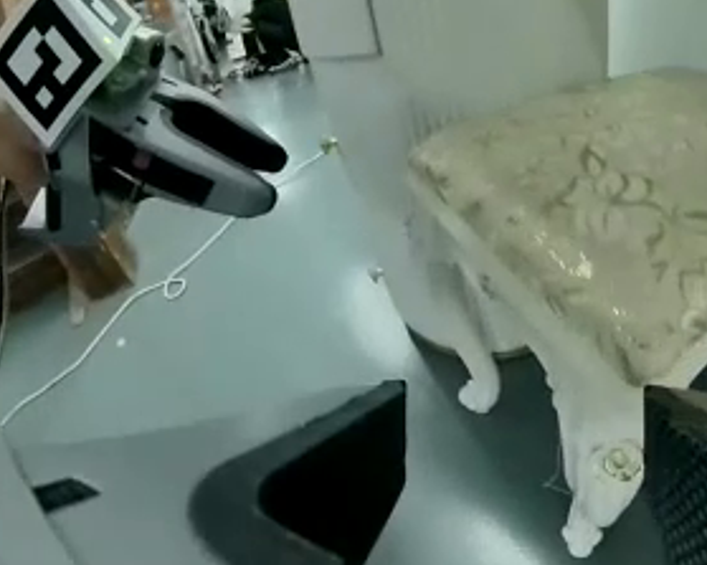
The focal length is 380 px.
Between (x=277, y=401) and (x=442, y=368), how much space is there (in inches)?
11.49

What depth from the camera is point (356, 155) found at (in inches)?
17.82

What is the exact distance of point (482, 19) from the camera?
0.885ft

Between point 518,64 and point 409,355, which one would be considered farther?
point 409,355

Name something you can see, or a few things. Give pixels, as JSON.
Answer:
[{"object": "stool", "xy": [644, 206]}]

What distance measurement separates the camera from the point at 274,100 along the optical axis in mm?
2485

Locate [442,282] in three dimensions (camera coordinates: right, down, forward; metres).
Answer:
(0.105, 0.002, 0.470)

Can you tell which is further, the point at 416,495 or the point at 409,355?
the point at 409,355

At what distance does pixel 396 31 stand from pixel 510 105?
12.8 cm

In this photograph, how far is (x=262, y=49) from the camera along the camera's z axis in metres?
3.379

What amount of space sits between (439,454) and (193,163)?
0.484m

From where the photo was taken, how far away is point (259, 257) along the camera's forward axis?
42.85 inches

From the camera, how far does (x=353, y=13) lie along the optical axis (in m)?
0.311

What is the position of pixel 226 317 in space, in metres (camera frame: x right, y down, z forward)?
(-0.285, 0.082, 0.940)

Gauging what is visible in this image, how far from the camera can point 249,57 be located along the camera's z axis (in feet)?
11.645

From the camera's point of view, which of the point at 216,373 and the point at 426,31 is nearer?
the point at 426,31

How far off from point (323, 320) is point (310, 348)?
7.0 centimetres

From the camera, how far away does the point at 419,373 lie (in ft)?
2.138
